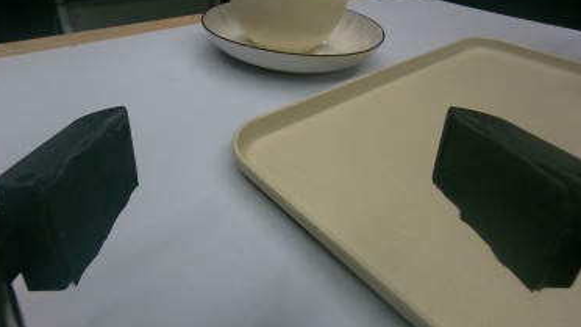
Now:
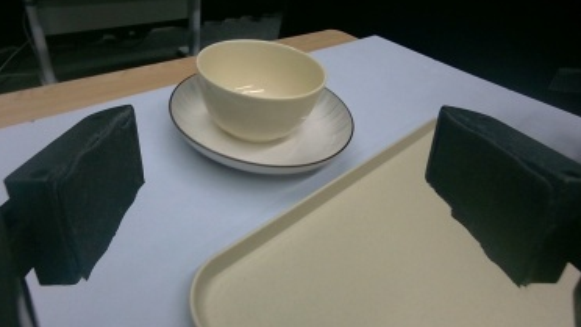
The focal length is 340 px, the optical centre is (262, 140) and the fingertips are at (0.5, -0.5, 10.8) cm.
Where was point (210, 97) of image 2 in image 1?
[241, 0]
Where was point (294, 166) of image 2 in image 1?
[325, 55]
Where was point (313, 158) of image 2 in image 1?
[345, 52]
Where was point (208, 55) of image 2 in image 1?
out of view
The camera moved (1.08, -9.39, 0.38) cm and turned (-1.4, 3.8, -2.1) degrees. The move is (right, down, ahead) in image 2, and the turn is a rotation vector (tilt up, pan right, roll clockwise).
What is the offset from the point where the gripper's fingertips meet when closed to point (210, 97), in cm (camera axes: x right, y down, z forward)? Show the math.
Same point in image 1: (241, 0)
Lens distortion: small
Without the rotation = (241, 0) rotated by (1.4, -3.8, 2.1) degrees = (223, -12)
Shift in y = -12 − 97 = -109 px
Pixels from centre = -12 − 140 = -152 px
Depth = (focal length × move down − pixels from centre × move ahead) / shift = (340 × (-9.39) − (-152) × 0.38) / (-109) = (-3192.6 − (-57.76)) / (-109) = -3134.84 / (-109) = 28.8 cm
Right of the camera = (x − centre x) × depth / focal length = (210 − 262) × 28.8 / 340 = -4.4 cm
Down from the camera = (y − centre y) × depth / focal length = (97 − 140) × 28.8 / 340 = -3.6 cm
Offset = (right, down, depth) − fingertips = (-4.4, -3.6, 28.8) − (0.5, -0.5, 10.8) = (-4.9, -3.1, 18.0) cm
Between the fingers? no
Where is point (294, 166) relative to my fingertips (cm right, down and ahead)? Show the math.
Same point in image 1: (325, 55)
Lens distortion: small
Without the rotation = (325, 55) rotated by (1.4, -3.8, 2.1) degrees = (305, 49)
Shift in y = 49 − 166 = -117 px
Pixels from centre = 49 − 140 = -91 px
Depth = (focal length × move down − pixels from centre × move ahead) / shift = (340 × (-9.39) − (-91) × 0.38) / (-117) = (-3192.6 − (-34.58)) / (-117) = -3158.02 / (-117) = 27.0 cm
Right of the camera = (x − centre x) × depth / focal length = (294 − 262) × 27.0 / 340 = 2.5 cm
Down from the camera = (y − centre y) × depth / focal length = (166 − 140) × 27.0 / 340 = 2.1 cm
Offset = (right, down, depth) − fingertips = (2.5, 2.1, 27.0) − (0.5, -0.5, 10.8) = (2.0, 2.6, 16.2) cm
Between the fingers? no
